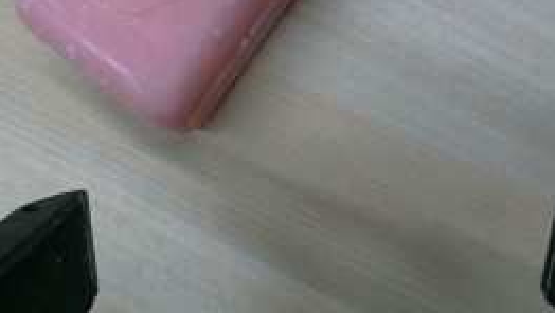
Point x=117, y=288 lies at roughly 13.6 centimeters from the camera.
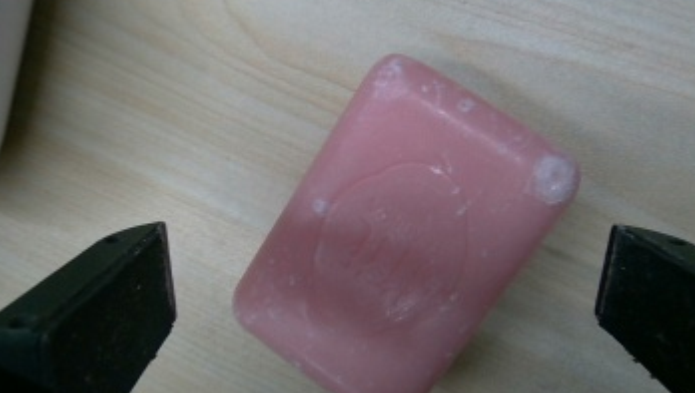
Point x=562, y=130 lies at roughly 11.4 centimeters from the camera.
